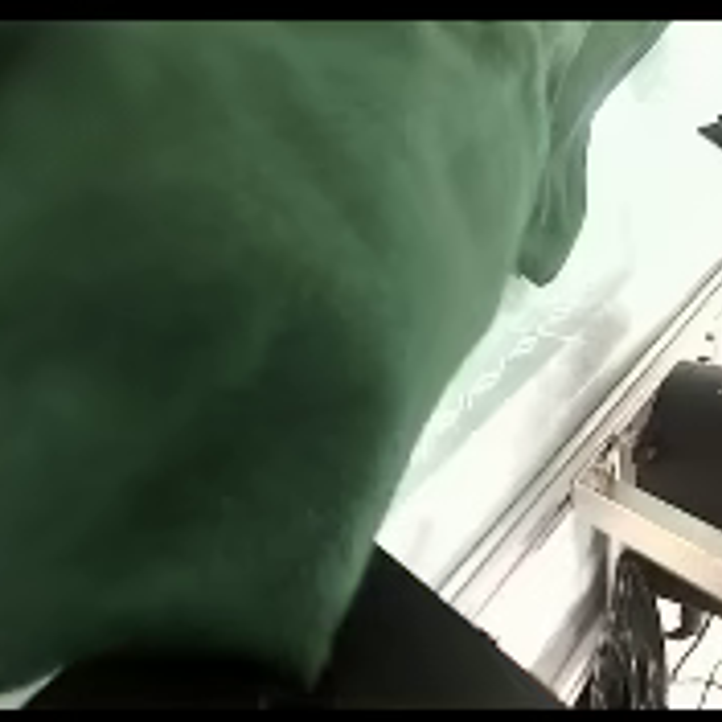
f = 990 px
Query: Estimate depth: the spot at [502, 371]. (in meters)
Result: 0.406 m.
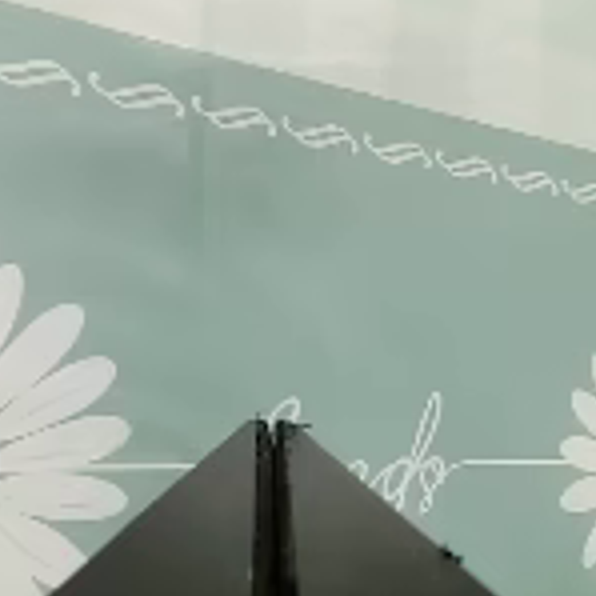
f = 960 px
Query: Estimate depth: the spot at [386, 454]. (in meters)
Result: 0.350 m.
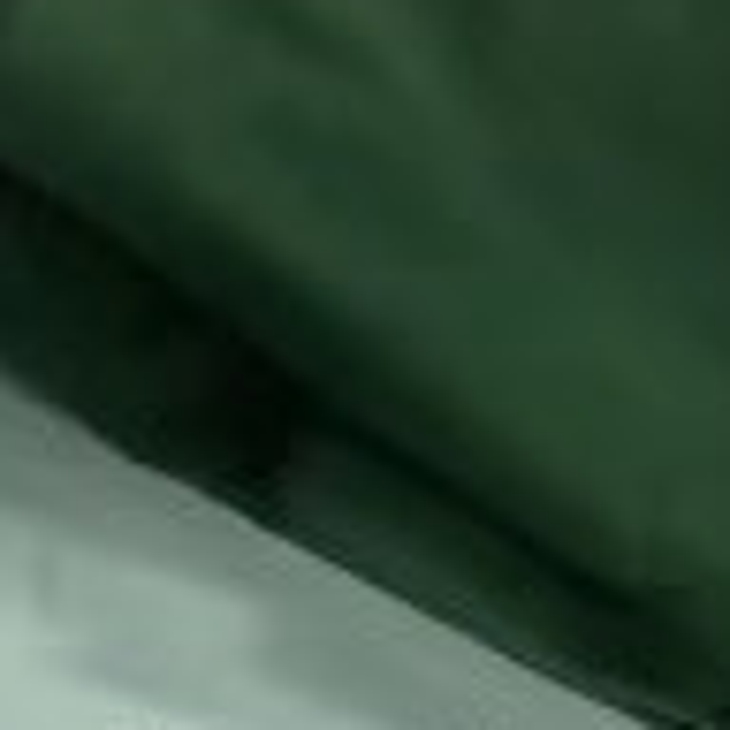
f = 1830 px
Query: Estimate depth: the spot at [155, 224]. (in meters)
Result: 0.301 m.
